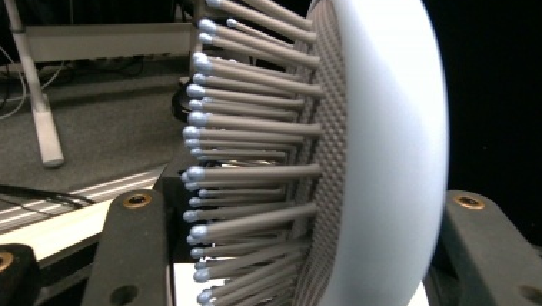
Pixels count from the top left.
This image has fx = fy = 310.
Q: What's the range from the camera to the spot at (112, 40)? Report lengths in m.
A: I'd estimate 1.379 m.
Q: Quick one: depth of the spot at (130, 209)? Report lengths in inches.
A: Around 2.9 in.
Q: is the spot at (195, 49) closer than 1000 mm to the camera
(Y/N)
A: N
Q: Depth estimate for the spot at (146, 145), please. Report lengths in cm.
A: 138.4 cm or so.
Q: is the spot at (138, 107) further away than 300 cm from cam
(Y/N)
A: N
